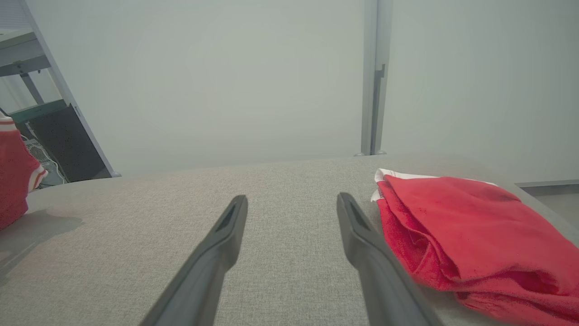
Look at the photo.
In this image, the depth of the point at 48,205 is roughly 42.3 cm.
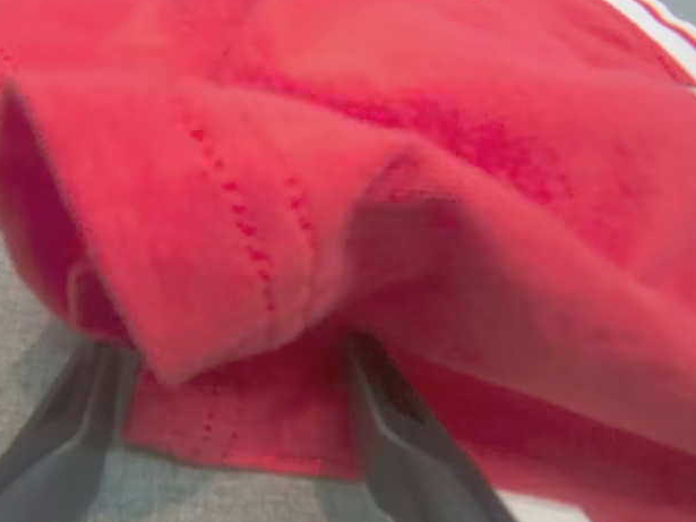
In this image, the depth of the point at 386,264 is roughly 8.5 cm.
